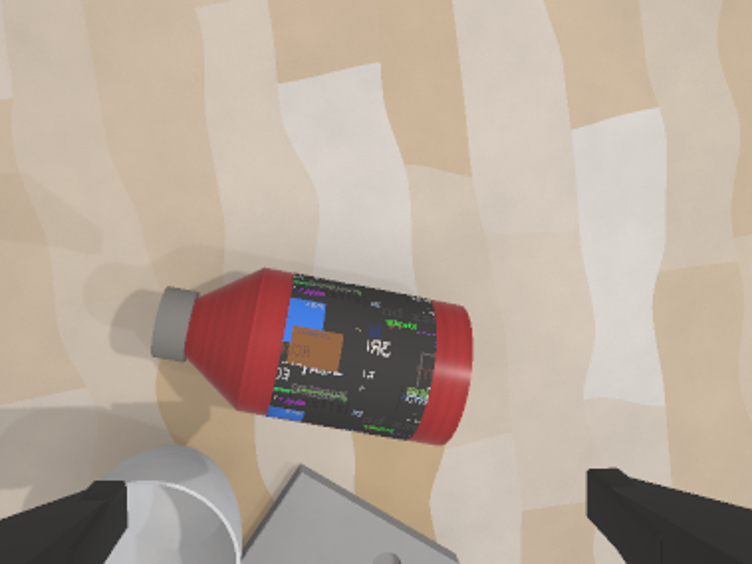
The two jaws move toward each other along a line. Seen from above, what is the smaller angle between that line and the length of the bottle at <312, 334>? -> 13°
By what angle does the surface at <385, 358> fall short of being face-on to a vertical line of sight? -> 20°
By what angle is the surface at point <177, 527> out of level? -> 0°
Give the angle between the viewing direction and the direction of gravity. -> 14°
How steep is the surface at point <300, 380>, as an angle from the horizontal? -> 7°
